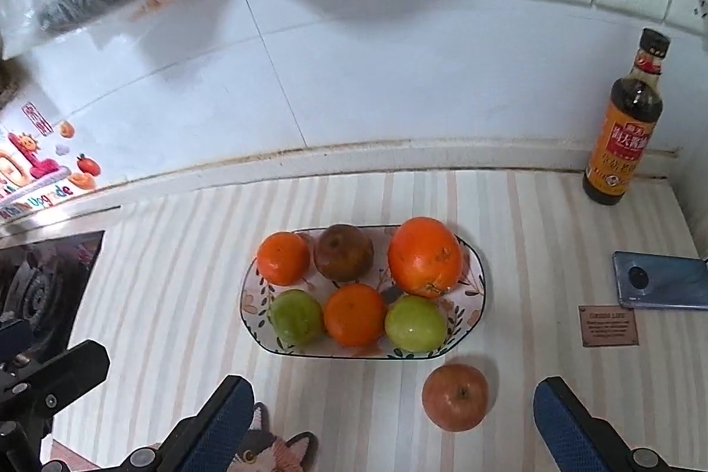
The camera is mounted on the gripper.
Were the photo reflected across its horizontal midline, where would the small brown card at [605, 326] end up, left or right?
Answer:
right
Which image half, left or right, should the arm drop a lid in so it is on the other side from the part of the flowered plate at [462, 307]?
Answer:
left
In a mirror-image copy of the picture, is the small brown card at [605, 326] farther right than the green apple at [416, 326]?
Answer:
no
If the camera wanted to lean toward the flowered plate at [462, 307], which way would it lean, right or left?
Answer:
right
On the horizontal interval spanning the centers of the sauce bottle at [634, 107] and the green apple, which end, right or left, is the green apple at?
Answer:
left
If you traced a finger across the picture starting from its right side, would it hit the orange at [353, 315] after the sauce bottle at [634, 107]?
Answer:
yes
